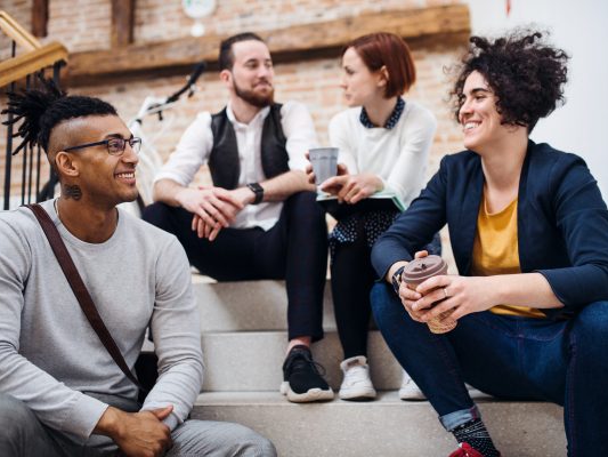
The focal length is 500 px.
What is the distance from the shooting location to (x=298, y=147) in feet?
6.61

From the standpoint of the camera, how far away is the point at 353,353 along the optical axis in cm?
153

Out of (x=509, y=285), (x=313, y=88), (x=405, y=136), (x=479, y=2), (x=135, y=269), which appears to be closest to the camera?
(x=509, y=285)

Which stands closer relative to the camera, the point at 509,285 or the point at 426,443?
the point at 509,285

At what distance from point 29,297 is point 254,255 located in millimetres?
861

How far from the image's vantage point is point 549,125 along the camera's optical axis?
2.25 metres

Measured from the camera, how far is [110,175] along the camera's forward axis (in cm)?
127

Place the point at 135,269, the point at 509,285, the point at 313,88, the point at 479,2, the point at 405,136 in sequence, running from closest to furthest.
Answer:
the point at 509,285 < the point at 135,269 < the point at 405,136 < the point at 479,2 < the point at 313,88

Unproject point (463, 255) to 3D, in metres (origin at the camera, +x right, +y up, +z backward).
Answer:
(0.44, -0.07, -1.37)

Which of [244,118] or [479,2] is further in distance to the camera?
[479,2]

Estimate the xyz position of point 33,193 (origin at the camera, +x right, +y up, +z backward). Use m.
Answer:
(-2.43, 0.31, -4.50)

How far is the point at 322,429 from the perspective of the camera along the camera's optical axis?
1.38 meters

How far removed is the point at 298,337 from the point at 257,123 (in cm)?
100

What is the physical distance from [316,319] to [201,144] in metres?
0.93

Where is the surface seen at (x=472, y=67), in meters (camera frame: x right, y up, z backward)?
(0.49, 0.47, -1.45)

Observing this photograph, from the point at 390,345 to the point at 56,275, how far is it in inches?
32.5

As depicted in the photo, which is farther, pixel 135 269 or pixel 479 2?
pixel 479 2

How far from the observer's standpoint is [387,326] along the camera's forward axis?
1250 millimetres

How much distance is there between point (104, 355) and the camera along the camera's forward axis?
1205 mm

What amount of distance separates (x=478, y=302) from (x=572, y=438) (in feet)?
1.07

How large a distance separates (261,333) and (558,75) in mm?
1197

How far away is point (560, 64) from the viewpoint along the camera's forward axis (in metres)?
1.38

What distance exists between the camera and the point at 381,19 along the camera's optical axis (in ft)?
13.2
